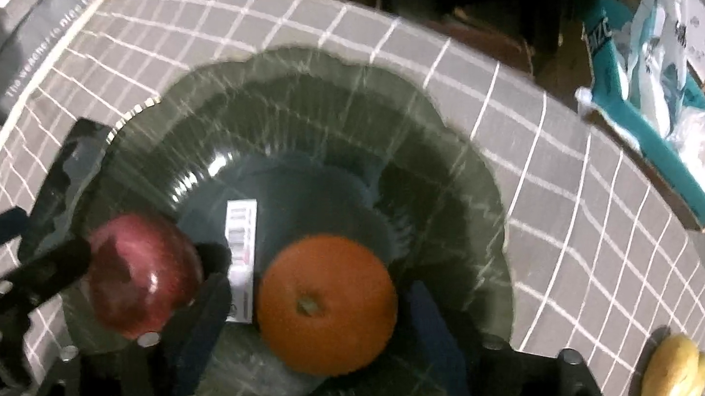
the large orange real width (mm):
57
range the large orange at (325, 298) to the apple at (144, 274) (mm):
85
